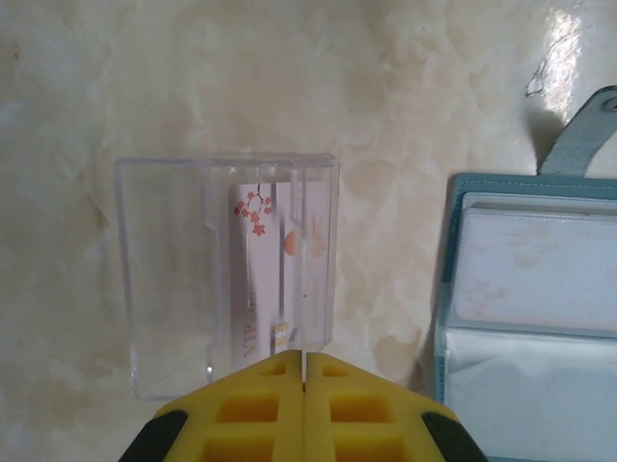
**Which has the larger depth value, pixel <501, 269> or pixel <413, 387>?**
I think pixel <413, 387>.

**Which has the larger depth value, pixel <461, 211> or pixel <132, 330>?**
I think pixel <132, 330>.

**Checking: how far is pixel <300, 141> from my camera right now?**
It's roughly 19.3 centimetres from the lens.

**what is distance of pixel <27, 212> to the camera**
The depth is 21.4 centimetres.

